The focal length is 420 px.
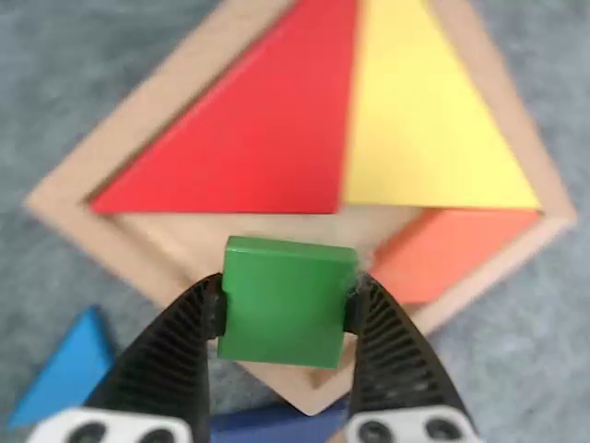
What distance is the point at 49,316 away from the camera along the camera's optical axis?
135 mm

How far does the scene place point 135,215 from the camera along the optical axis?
0.413ft

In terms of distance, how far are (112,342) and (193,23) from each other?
106 millimetres

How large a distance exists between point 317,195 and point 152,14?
0.065m

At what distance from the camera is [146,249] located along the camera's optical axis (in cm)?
12.9

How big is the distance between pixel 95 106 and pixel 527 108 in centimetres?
13.7

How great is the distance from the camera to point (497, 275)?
0.156m

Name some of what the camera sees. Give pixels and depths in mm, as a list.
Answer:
- light blue triangle [65,369]: 135 mm
- green square [286,278]: 118 mm
- big red triangle [258,129]: 115 mm
- big yellow triangle [424,120]: 128 mm
- tray [69,197]: 113 mm

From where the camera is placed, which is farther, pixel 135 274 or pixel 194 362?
pixel 135 274

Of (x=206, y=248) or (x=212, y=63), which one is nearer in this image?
(x=212, y=63)

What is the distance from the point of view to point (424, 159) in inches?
5.22

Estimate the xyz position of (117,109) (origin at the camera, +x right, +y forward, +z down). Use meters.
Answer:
(-0.043, 0.105, -0.027)

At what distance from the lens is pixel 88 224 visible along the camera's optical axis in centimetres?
12.0

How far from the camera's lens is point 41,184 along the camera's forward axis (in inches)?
4.30

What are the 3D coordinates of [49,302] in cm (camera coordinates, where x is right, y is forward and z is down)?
(-7.6, 13.3, 2.7)

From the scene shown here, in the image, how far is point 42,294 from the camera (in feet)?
0.431

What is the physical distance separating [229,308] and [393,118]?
74 millimetres

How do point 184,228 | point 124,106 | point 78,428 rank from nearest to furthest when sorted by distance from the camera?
point 78,428 → point 124,106 → point 184,228
